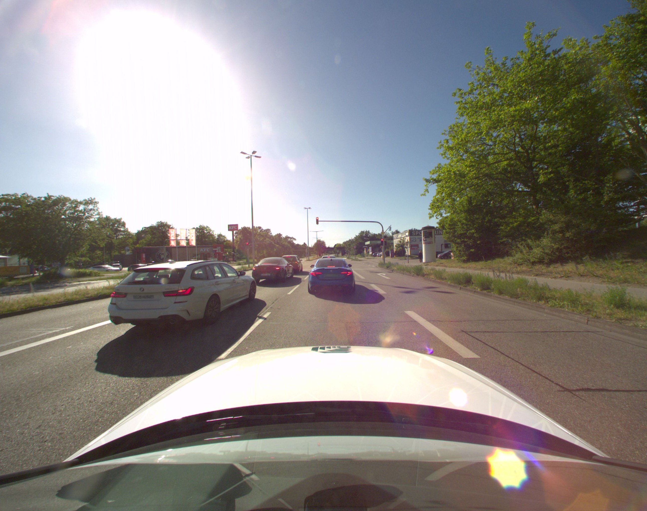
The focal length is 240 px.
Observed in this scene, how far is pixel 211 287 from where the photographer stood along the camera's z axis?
5665 millimetres

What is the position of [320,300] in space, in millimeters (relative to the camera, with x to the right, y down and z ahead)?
(-267, 1550, 8197)

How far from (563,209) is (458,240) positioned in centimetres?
707

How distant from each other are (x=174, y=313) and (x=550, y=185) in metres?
19.5

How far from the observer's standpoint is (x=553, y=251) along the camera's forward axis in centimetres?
1251

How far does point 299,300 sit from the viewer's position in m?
8.32

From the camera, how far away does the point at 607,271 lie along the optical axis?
30.5 ft

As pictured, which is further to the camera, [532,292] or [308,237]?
[308,237]

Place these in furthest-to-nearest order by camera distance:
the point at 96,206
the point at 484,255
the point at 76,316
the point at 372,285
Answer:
1. the point at 96,206
2. the point at 484,255
3. the point at 372,285
4. the point at 76,316

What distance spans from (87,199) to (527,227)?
128ft

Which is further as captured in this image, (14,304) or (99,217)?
(99,217)

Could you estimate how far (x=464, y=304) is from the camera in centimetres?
724

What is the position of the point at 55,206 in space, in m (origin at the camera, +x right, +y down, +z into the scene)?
(-26.30, -4.50, 23.35)

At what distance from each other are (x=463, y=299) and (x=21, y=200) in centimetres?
3453

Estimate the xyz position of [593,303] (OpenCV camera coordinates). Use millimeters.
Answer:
(6024, 1093, 5483)

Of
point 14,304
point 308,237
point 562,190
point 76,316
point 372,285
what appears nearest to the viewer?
point 76,316

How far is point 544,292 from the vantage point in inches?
282

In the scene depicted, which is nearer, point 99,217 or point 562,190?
point 562,190

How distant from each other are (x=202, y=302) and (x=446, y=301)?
7.05m

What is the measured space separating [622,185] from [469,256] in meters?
8.48

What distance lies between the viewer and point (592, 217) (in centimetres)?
1154

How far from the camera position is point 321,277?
917cm

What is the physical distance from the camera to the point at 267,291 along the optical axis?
34.5ft
